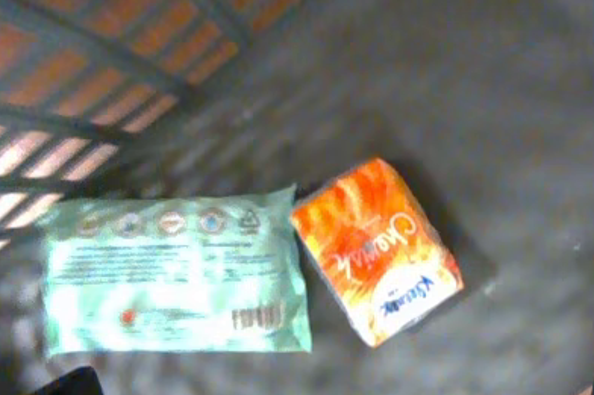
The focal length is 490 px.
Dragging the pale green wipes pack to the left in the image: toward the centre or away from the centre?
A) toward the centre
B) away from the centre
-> B)
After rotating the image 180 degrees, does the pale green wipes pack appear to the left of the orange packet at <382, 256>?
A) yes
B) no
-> B)
